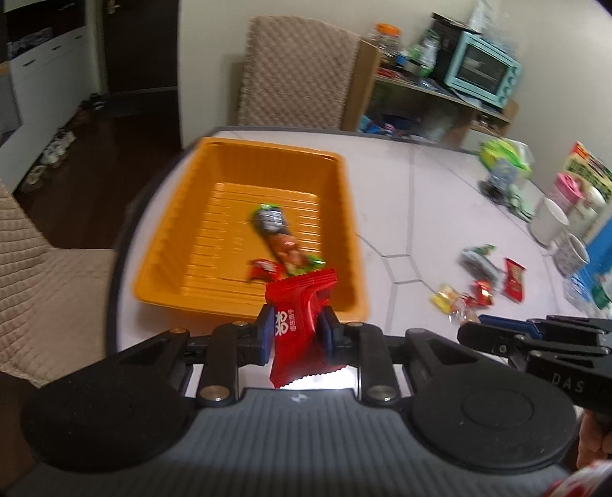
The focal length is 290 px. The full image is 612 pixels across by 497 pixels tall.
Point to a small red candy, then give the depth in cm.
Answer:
(264, 269), 31.9 cm

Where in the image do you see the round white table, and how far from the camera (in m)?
[420,191], 0.518 m

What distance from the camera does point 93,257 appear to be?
655mm

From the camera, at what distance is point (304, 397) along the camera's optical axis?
0.060 metres

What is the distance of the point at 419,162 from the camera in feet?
1.961

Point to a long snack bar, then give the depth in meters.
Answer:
[281,239], 0.342 meters

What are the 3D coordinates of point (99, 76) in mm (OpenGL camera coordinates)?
(-2013, 1672, -1987)

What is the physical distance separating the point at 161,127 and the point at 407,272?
7.024 feet

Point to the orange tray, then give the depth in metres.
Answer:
(179,214), 0.307 metres

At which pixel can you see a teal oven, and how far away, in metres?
(482, 69), 0.987 metres

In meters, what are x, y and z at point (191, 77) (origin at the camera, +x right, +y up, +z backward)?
(-0.514, 0.789, -1.134)

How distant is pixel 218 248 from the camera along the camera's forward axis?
0.351 m

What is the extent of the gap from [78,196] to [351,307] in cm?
177.5

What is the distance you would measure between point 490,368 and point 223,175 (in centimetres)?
42.5

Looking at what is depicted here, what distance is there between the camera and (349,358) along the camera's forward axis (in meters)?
0.100

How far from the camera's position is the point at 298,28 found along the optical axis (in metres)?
0.870

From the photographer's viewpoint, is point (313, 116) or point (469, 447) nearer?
point (469, 447)

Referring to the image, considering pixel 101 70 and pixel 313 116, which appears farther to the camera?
pixel 101 70

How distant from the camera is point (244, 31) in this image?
100.1cm

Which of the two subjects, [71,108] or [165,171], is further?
[71,108]

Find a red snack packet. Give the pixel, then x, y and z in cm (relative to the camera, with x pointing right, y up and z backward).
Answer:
(302, 325), at (0.2, -4.4, -14.6)

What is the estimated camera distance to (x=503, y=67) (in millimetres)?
935

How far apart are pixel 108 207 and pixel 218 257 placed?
1.368 metres
